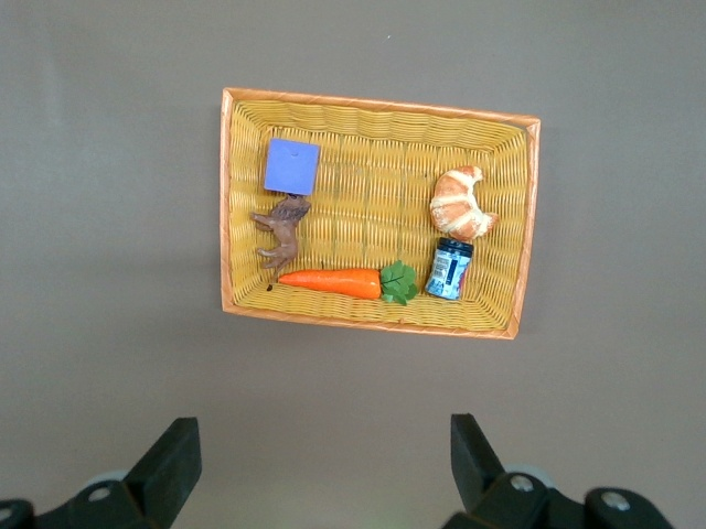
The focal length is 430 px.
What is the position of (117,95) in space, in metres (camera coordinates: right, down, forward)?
(-0.324, -0.233, 0.575)

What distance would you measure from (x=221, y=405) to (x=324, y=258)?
0.900ft

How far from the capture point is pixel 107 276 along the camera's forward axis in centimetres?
61.3

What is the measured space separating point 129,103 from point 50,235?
222 millimetres

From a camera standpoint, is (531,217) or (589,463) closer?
(531,217)

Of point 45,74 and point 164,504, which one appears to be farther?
point 45,74

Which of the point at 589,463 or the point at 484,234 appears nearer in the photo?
the point at 484,234

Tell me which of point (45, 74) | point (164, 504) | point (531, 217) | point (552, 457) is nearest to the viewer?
point (164, 504)

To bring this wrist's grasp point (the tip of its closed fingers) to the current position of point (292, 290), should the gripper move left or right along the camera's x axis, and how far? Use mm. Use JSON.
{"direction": "left", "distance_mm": 77}

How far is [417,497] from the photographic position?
66.2 centimetres

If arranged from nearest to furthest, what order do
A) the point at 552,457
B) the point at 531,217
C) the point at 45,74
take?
the point at 531,217 < the point at 45,74 < the point at 552,457

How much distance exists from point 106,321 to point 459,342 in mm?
519

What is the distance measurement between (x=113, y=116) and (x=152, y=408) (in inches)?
16.80

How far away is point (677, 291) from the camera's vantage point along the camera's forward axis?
2.009ft

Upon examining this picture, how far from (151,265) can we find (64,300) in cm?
14.2

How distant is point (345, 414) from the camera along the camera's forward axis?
643mm

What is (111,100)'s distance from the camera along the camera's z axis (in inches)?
22.70

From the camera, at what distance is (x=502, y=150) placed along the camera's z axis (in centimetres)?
56.6

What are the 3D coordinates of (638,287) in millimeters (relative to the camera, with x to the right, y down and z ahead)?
(408, 30, 612)

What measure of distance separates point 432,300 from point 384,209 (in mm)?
145

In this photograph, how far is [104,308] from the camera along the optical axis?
62.0 cm

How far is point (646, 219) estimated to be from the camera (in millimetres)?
597

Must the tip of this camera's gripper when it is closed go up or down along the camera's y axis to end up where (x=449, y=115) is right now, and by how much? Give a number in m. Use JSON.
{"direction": "up", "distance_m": 0.243}

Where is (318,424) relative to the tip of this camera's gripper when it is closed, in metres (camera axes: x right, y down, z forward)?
(-0.046, 0.181, 0.482)

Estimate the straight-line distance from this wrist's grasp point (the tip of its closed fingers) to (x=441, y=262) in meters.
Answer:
0.432

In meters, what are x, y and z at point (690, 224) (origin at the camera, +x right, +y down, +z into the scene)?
(0.473, -0.059, 0.598)

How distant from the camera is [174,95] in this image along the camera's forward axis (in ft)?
1.887
